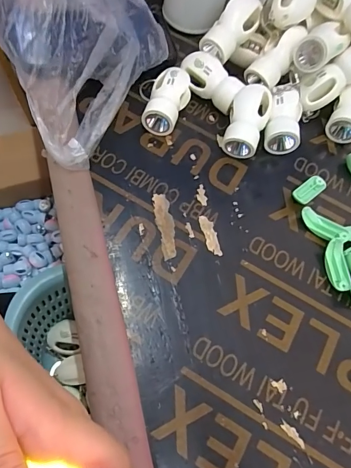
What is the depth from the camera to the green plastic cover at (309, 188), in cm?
32.6
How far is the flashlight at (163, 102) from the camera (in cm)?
33.9
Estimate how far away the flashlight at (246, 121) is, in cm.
32.9
